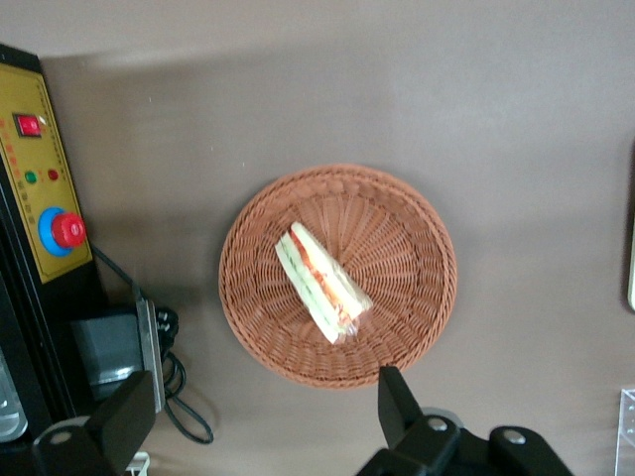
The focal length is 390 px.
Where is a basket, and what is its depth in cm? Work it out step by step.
Location: (375, 225)
Edge pixels: (220, 276), (455, 276)
Apparent size = 455 − 220 = 235 px
Physical size ≈ 29.0 cm
Distance from the camera = focal length × physical size ÷ apparent size = 390 × 29.0 ÷ 235 = 48.1 cm
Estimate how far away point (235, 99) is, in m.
0.478
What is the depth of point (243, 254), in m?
0.490
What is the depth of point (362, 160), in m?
0.493
